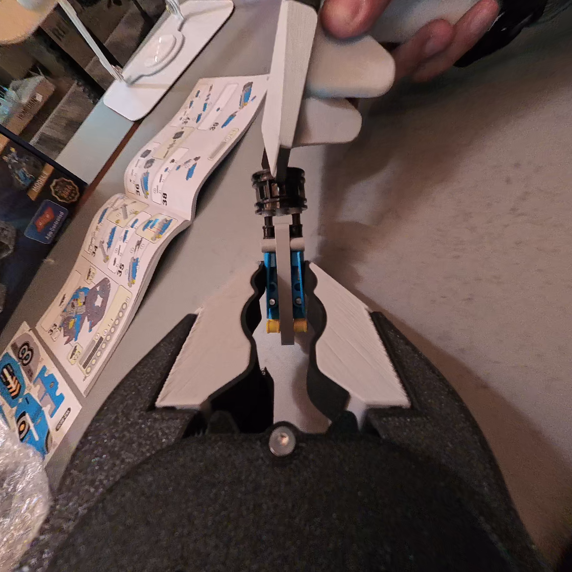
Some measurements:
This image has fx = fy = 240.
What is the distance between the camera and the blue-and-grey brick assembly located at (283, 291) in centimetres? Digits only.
13
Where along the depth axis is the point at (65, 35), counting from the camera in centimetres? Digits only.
230
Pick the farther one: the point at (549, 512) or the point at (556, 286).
point at (556, 286)
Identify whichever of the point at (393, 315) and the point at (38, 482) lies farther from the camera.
point at (38, 482)
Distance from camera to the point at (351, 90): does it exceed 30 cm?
no
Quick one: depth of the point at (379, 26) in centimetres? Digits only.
13
